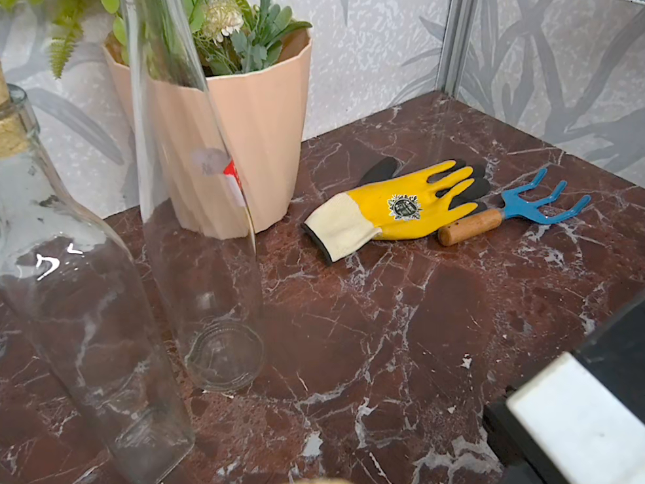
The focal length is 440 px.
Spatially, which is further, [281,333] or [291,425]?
[281,333]

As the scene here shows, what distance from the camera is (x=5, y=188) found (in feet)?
0.58

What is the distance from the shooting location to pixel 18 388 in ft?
1.20

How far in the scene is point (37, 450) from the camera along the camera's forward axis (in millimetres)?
327

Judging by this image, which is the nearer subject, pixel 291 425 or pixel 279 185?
pixel 291 425

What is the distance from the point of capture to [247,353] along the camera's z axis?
13.85 inches

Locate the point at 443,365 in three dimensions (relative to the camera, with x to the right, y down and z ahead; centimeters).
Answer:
(10.9, 10.5, 39.2)

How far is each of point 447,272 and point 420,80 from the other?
47.5 cm

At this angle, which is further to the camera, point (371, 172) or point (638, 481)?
point (371, 172)

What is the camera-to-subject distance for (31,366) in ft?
1.25

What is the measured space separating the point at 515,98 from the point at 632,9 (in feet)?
0.65

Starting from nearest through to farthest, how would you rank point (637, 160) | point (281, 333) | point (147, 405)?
point (147, 405) < point (281, 333) < point (637, 160)

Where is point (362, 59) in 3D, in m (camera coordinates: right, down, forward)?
(0.064, -0.271, 0.728)

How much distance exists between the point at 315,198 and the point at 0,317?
0.36 meters

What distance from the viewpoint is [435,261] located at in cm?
49.0

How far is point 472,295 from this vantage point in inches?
17.96

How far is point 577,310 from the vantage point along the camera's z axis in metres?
0.44

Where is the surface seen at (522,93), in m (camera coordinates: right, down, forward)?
(0.341, -0.235, 0.776)

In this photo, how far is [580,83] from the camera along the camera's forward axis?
700mm

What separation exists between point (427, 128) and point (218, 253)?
0.52m

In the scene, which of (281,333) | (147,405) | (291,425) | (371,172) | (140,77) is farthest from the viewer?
(371,172)

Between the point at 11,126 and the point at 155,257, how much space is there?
0.13 meters

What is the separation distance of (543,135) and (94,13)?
68.7 cm
